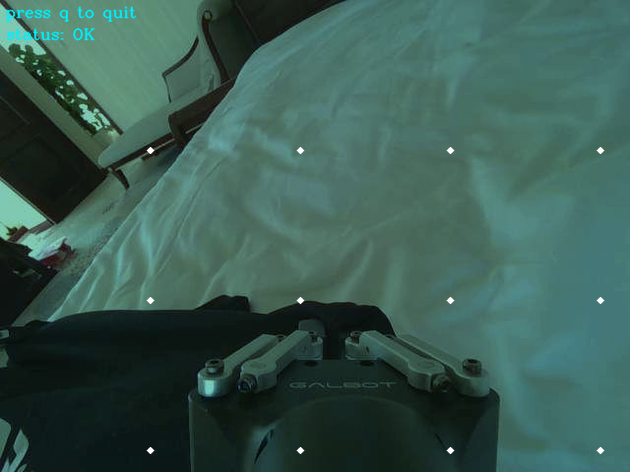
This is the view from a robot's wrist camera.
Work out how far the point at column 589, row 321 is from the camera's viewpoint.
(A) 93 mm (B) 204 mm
B
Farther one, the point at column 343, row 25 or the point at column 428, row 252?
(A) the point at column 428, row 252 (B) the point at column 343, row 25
B
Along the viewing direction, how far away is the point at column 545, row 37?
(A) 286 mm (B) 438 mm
B
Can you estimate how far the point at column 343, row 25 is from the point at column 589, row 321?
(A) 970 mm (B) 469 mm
A
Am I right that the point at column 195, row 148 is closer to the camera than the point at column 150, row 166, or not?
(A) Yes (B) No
A
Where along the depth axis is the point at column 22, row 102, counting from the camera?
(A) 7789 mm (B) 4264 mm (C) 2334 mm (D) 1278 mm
B
